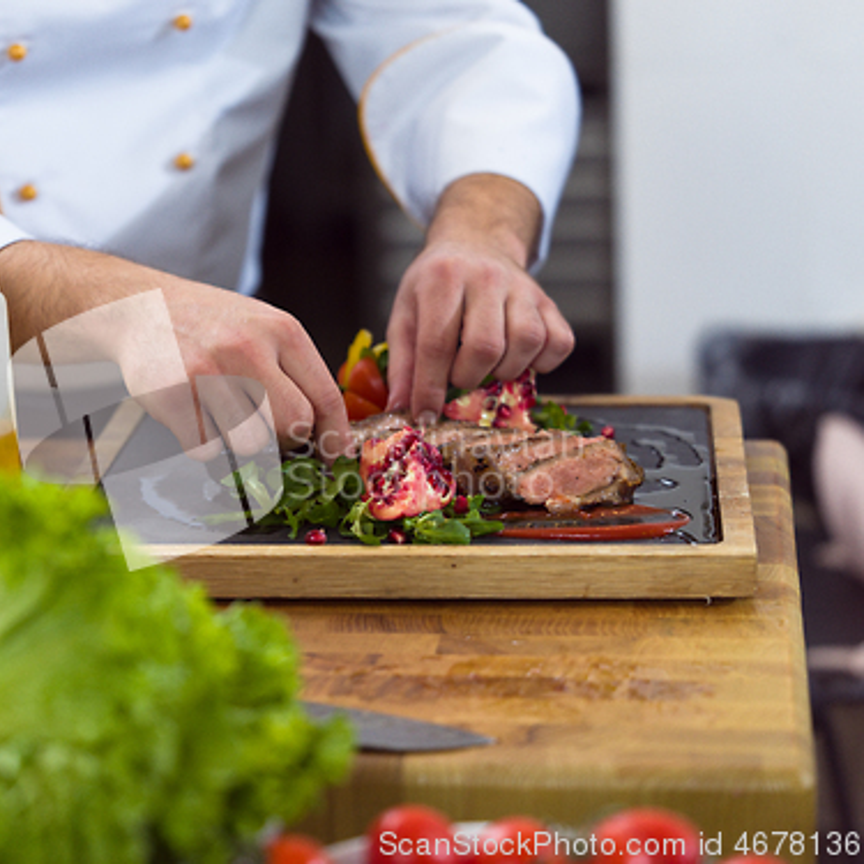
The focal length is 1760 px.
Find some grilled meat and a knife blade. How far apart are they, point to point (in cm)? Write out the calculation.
Grilled meat: pixel (526, 464), depth ≈ 111.7 cm
Knife blade: pixel (397, 731), depth ≈ 85.1 cm
Gap in the image plane ≈ 15.8 cm
Depth gap = 111.7 − 85.1 = 26.6 cm
Straight-line distance = √(gap in the image plane² + depth gap²) = √(15.8² + 26.6²) = 30.9 cm
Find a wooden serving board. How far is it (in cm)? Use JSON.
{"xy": [508, 558], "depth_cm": 99.9}
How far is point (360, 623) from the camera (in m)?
0.989
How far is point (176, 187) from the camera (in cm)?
133.9
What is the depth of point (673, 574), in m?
0.987
